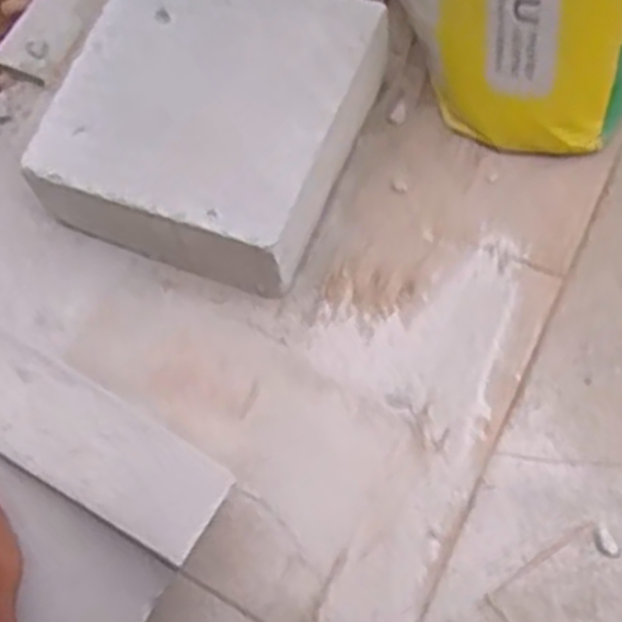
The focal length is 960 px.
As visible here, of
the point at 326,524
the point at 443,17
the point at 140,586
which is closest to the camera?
the point at 140,586

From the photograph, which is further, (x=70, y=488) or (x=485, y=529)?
(x=485, y=529)

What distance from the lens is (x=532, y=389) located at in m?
0.60

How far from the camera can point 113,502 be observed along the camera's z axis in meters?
0.50

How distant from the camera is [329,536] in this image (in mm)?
567

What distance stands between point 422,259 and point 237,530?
0.707 feet

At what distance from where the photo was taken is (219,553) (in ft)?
1.85

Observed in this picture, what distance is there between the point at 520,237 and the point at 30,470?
0.35 metres

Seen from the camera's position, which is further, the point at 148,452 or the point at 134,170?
the point at 134,170

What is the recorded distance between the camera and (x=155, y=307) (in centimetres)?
62.9

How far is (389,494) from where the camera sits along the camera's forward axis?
1.880 ft

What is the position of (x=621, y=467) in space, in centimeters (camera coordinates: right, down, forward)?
(19.3, 9.7, 58.4)

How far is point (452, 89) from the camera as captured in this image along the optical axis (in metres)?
0.66

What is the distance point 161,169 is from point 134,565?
23.8 cm

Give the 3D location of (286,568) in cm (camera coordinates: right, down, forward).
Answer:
(-1.5, 15.4, 56.0)

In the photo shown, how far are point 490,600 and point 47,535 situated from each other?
0.26m

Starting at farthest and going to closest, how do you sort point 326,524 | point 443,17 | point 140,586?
1. point 443,17
2. point 326,524
3. point 140,586

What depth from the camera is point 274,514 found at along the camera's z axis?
0.57 meters

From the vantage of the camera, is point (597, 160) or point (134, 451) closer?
point (134, 451)

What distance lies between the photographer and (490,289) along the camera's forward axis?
627mm

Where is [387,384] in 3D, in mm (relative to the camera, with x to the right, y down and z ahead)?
(49, 47, 604)

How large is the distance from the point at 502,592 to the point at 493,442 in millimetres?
92

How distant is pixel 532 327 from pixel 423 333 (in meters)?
0.07
